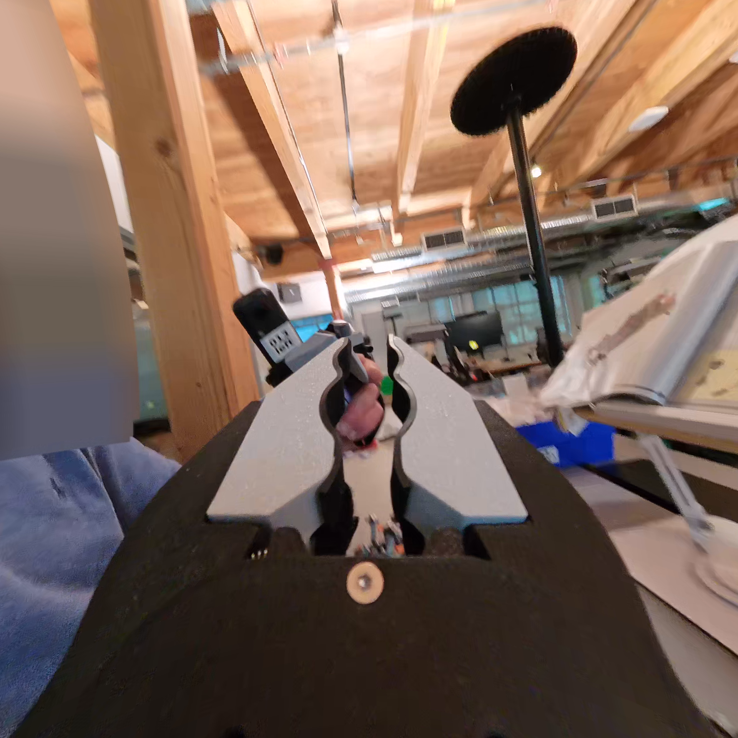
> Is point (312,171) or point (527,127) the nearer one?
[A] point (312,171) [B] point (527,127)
B
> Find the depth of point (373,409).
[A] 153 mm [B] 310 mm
B
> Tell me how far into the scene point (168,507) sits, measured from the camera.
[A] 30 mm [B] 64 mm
B
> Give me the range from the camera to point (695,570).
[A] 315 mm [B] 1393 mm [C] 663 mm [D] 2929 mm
A
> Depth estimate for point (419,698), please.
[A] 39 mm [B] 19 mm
A
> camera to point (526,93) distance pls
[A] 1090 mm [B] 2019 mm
A
